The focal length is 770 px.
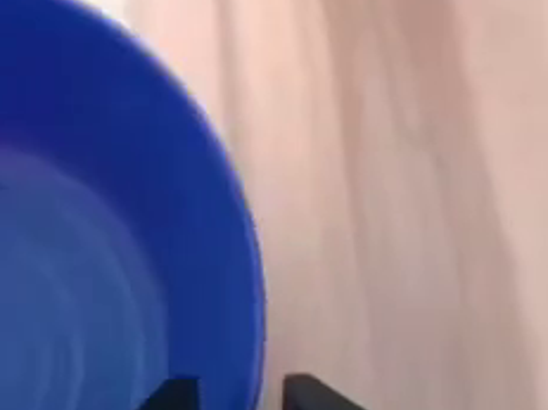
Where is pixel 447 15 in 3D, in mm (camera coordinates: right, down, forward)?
(37, -41, 180)

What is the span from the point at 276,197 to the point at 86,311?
46mm

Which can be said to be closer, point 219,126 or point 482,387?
point 482,387

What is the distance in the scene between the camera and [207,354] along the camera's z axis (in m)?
0.123

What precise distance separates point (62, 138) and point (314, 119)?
0.182 feet

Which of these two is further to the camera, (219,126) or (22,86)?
(219,126)

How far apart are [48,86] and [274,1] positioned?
6.8cm

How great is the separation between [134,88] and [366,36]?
6.8 centimetres

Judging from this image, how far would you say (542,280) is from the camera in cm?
15.0

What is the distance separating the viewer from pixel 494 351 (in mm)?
145

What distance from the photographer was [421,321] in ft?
0.487

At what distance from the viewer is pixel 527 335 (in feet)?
0.478

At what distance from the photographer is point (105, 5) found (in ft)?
0.632

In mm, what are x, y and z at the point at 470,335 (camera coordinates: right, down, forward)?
(36, 25, 147)

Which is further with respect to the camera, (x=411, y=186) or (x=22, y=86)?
(x=411, y=186)

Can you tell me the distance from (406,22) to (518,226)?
0.054 metres

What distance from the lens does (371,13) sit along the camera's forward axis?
0.600 ft

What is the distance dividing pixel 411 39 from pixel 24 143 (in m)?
0.087

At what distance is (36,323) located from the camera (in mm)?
145

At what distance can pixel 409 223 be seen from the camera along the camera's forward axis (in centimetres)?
15.8

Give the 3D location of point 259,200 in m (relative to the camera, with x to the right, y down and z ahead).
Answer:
(-0.004, -0.001, 0.164)
